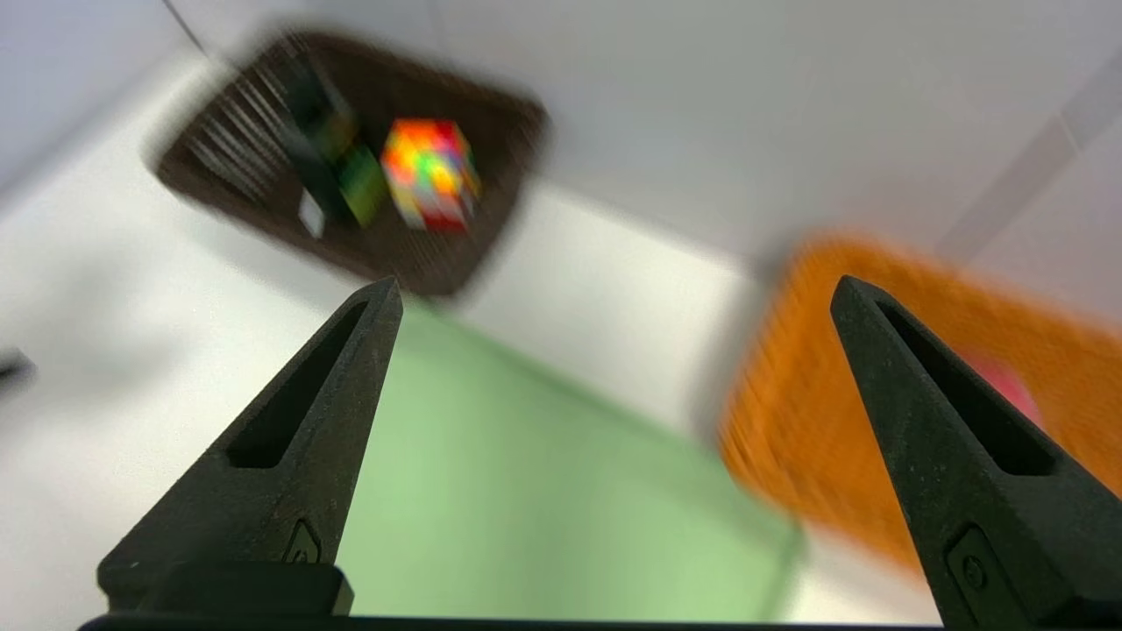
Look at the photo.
<question>Tell me how wide the multicoloured cube is. Use m.</question>
<answer>0.078 m</answer>
